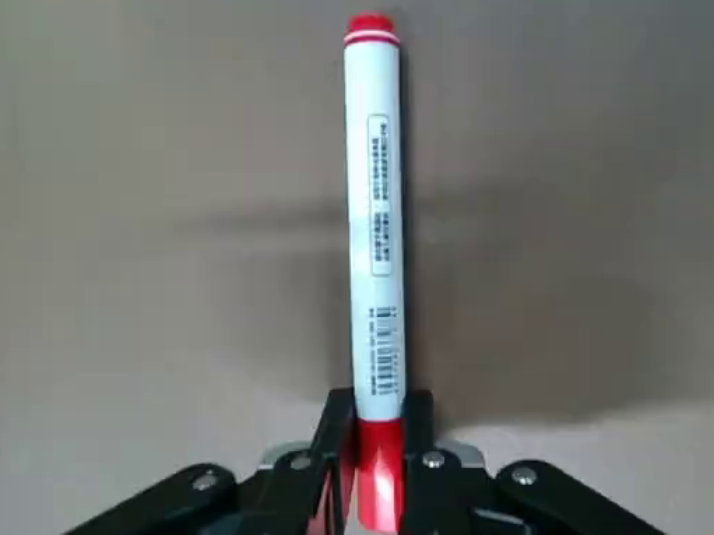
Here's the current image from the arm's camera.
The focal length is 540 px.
<question>Judging by the image, how wide do you think the marker is?</question>
<answer>0.013 m</answer>
<question>How far does the red cap at column 380, row 463 sit from the marker at column 372, row 42?
A: 0.110 m
B: 0.346 m
C: 0.236 m
D: 0.161 m</question>
<answer>A</answer>
<question>Can u tell how long the marker is
A: 0.135 m
B: 0.529 m
C: 0.268 m
D: 0.068 m</question>
<answer>A</answer>
